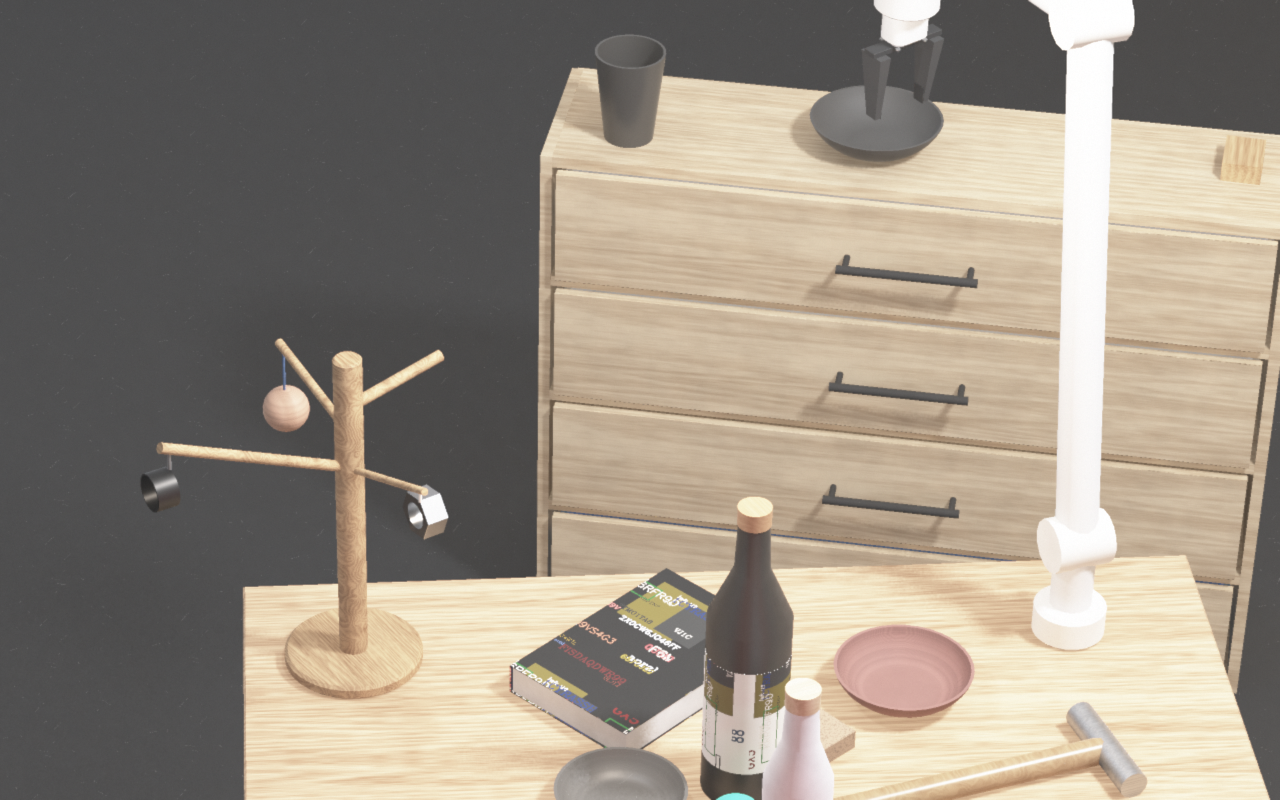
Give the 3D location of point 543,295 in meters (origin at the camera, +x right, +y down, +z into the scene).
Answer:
(-0.117, -0.127, 4.793)

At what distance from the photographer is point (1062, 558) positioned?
11.959 feet

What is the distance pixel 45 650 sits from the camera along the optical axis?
16.317 ft

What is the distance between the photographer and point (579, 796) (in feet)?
11.496

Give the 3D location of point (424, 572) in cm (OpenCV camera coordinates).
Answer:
(-27.9, 22.4, 512.9)

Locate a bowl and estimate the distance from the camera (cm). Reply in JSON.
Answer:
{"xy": [903, 670], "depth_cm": 367.0}

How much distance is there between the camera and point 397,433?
17.703ft

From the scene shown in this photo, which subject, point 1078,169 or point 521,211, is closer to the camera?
point 1078,169

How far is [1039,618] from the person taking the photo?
145.82 inches

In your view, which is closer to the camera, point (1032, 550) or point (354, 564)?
point (354, 564)

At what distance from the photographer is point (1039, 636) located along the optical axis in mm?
3713

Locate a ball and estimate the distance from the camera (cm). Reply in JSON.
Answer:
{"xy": [286, 408], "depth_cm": 361.6}

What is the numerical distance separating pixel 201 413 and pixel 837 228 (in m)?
1.153

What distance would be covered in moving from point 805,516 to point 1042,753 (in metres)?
1.378

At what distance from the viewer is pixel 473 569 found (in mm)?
5137

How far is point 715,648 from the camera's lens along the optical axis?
11.227ft

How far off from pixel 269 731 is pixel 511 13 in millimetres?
2986

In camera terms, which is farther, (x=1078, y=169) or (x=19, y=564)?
(x=19, y=564)

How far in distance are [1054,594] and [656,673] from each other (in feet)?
1.270
